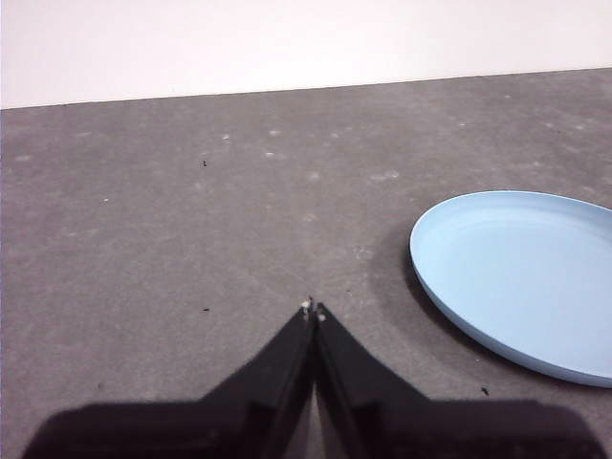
By what amount is the spot at pixel 511,50 deeper than the spot at pixel 447,155? (in centimetres) Leave out the unit.
29.2
By what amount is the spot at pixel 515,287 deeper than the spot at pixel 15,432? (in centimetres) Leave out the unit.
8.7
By what amount is the spot at pixel 422,74 deeper than the plate at 521,281? (in centimetres) Leave out the unit.
49.2
By what amount is the spot at pixel 325,138 deeper than the spot at pixel 284,298? (in centimetres) Leave out the unit.
26.2
